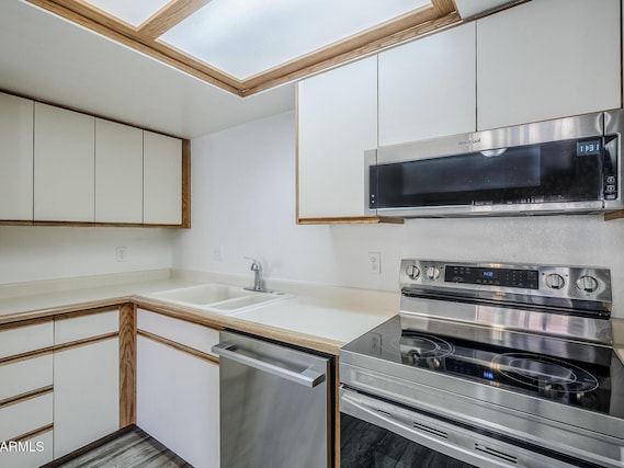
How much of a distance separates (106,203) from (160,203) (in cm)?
39

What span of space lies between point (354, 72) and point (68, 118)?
5.98 feet

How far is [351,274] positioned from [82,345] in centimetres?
157

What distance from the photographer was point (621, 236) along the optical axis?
3.75 feet

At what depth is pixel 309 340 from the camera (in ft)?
3.84

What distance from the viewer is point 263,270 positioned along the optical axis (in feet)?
7.21

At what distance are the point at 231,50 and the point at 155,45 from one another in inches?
12.9

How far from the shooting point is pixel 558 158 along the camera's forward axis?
97cm

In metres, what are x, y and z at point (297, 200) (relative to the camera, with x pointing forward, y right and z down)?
(1.65, -0.07, -0.17)

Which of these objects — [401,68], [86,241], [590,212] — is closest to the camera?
[590,212]

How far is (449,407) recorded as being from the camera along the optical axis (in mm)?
839

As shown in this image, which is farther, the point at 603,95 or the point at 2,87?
the point at 2,87

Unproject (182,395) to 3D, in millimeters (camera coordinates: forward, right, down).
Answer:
(1714, -684, 854)

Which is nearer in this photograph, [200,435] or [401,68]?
[401,68]

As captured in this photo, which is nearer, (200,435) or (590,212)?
(590,212)

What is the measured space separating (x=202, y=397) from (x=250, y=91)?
5.40 feet

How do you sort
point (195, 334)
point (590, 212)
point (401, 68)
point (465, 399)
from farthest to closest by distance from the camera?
1. point (195, 334)
2. point (401, 68)
3. point (590, 212)
4. point (465, 399)

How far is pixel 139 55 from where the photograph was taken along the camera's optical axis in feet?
4.75

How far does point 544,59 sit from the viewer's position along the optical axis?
3.41ft

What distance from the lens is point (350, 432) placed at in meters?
1.04

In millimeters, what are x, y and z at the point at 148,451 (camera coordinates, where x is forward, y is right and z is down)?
(1896, -955, 1271)

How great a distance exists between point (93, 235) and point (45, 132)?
786 millimetres

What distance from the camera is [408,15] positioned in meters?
1.25
